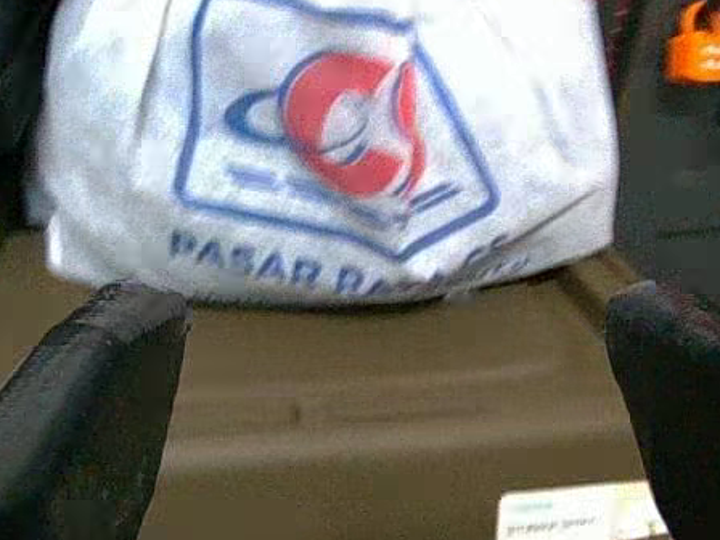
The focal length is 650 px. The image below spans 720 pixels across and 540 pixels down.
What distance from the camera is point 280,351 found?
0.303 meters

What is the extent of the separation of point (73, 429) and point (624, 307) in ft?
0.246

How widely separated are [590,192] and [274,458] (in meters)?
0.217

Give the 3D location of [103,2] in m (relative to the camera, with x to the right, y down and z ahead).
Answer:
(-0.116, -0.120, 0.289)

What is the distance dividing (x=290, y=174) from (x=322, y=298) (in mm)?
64

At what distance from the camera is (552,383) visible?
28.1 cm

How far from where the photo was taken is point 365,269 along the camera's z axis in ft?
0.987

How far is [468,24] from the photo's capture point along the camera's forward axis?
0.310 m

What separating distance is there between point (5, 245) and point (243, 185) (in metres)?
0.158

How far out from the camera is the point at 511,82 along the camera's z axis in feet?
1.041

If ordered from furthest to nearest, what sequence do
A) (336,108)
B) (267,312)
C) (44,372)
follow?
1. (267,312)
2. (336,108)
3. (44,372)

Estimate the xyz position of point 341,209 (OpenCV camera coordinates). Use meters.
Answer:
(-0.008, -0.027, 0.290)

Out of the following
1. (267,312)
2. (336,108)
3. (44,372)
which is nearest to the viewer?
(44,372)

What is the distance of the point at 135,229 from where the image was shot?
0.295 m

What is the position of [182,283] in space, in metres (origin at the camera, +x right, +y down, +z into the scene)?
(-0.086, 0.007, 0.316)

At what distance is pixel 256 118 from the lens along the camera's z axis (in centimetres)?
28.3

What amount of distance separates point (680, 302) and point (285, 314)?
0.259m

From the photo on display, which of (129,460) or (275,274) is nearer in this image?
(129,460)

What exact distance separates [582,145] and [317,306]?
16.1 cm

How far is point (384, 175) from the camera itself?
28.0 cm

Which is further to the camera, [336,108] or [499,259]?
[499,259]

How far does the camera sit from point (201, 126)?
0.284 m

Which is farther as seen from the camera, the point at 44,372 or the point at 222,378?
the point at 222,378
